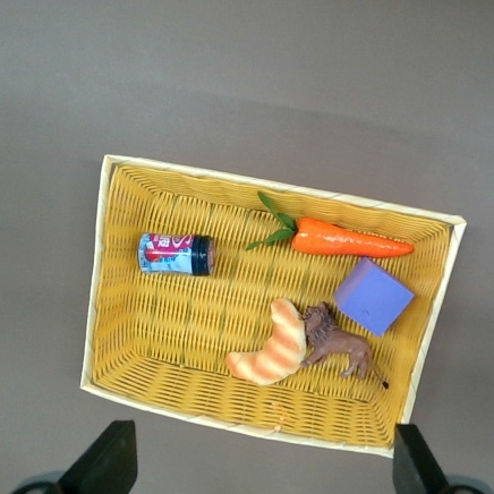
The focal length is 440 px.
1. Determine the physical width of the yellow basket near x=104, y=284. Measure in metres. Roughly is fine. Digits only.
0.38
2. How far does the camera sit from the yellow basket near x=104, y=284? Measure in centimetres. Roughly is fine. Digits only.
50
